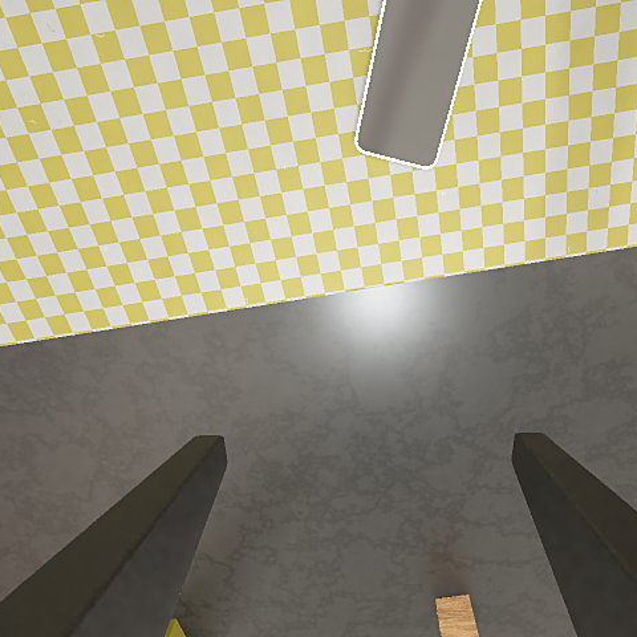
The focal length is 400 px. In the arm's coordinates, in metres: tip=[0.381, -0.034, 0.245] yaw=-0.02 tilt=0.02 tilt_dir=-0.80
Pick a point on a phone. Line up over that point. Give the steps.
Phone: pixel (414, 78)
Where the gripper would land: (363, 236)
Offset right in the image ~ 0.042 m
Offset up in the image ~ 0.127 m
Image right, in the arm's axes = (cos(yaw), sin(yaw)) = (cos(-0.02), sin(-0.02)) = (1.000, -0.020)
Image up, in the arm's axes = (-sin(yaw), cos(yaw)) = (0.020, 1.000)
Move = offset right * image right + offset up * image up = 0.042 * (1.000, -0.020) + 0.127 * (0.020, 1.000) = (0.045, 0.126) m
Goal = tip + move = (0.381, -0.034) + (0.045, 0.126) = (0.426, 0.092) m
Distance to move = sqrt(0.045**2 + 0.126**2) = 0.134 m
Lined up before the move (within 0.02 m)? 0.134 >= 0.02, so no
